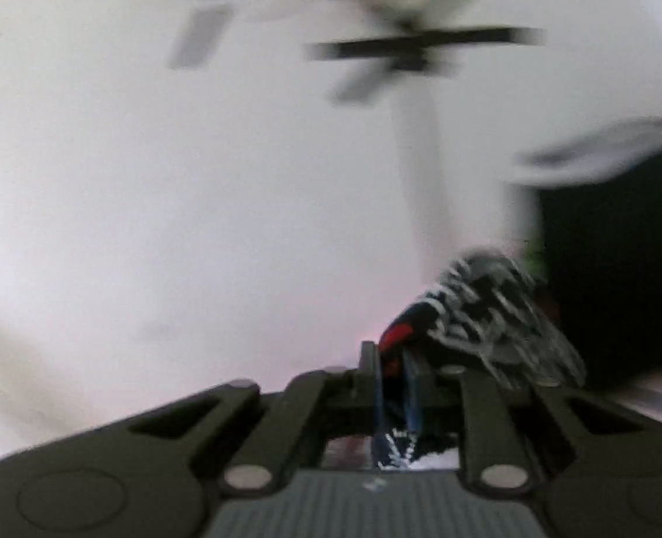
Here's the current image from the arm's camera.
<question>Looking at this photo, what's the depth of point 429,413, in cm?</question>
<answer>8.7 centimeters.</answer>
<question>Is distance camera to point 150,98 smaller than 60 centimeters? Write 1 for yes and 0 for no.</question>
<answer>1</answer>
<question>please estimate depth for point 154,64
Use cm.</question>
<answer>38.9 centimeters.</answer>
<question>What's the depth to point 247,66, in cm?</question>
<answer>37.8 centimeters.</answer>
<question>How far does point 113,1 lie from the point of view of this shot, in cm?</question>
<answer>35.9 centimeters.</answer>
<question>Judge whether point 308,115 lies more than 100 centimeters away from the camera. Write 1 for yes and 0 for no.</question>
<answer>0</answer>
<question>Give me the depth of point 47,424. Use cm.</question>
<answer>77.2 centimeters.</answer>
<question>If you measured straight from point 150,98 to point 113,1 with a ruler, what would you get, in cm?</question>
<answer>12.2 centimeters.</answer>
